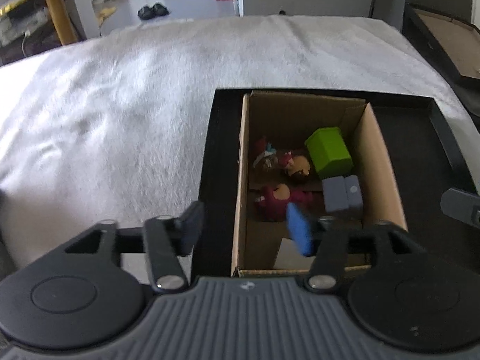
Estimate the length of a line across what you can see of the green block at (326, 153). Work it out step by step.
Real size: about 4.7 cm
Edge pixels: (311, 159), (346, 146)
Apparent size = sqrt((346 - 311)^2 + (159 - 146)^2) = 37 px
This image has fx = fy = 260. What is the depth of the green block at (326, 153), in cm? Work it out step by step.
Distance = focal length * real size / apparent size = 260 * 4.7 / 37 = 33.0 cm
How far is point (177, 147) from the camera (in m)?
0.380
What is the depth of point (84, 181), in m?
0.342
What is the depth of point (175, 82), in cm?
50.7
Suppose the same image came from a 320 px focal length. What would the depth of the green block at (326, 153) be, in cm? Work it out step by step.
Distance = focal length * real size / apparent size = 320 * 4.7 / 37 = 40.6 cm
